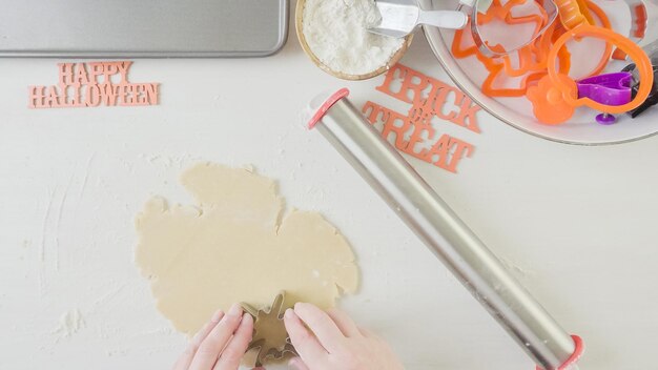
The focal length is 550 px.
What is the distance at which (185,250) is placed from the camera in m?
0.65

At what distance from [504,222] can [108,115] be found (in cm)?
49

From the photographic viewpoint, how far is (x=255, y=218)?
0.66 metres

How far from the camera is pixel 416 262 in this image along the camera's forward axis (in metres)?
0.66

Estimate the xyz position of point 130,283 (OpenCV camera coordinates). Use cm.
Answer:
(-24, 12, 66)

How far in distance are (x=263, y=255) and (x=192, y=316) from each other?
0.11 meters

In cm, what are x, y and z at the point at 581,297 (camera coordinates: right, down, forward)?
(30, 14, 66)

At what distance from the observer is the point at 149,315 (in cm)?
66

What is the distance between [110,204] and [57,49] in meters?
0.19

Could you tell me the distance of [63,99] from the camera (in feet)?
2.16

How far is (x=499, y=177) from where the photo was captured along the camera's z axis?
0.67 m

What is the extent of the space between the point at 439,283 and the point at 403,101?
225mm

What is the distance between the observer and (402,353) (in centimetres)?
67

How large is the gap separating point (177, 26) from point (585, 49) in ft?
1.57

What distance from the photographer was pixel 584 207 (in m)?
0.67

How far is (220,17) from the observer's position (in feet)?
2.13

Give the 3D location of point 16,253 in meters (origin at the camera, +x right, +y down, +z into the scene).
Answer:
(-0.37, 0.08, 0.66)

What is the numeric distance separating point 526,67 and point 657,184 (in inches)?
8.7
